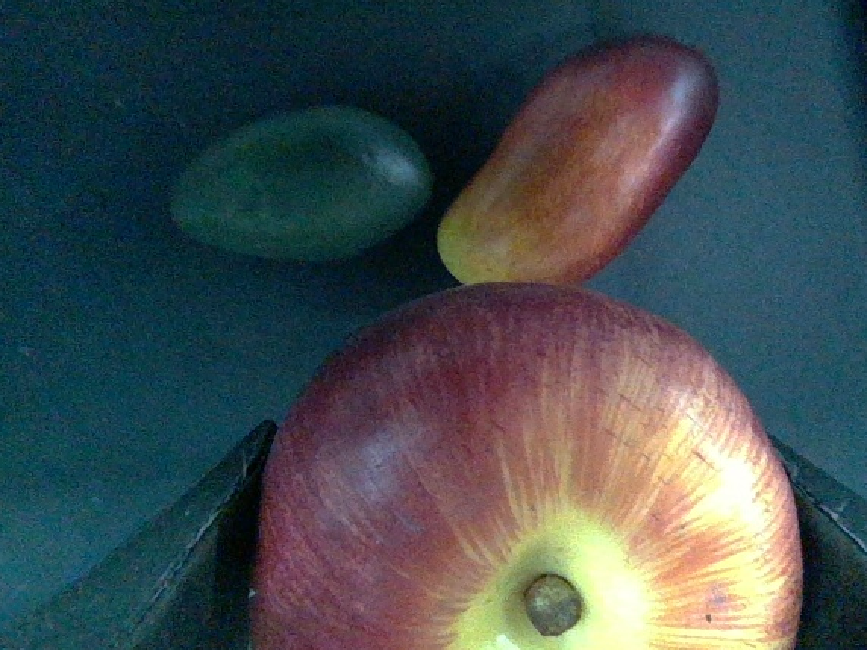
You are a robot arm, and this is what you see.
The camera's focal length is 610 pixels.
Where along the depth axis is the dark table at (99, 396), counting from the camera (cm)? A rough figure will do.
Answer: 25 centimetres.
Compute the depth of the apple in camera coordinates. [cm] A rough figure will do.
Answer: 7 centimetres.
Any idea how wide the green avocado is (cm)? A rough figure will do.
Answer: 6 centimetres.
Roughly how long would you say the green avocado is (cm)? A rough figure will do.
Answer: 10 centimetres.
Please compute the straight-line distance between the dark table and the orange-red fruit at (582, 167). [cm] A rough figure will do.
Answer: 21 centimetres.
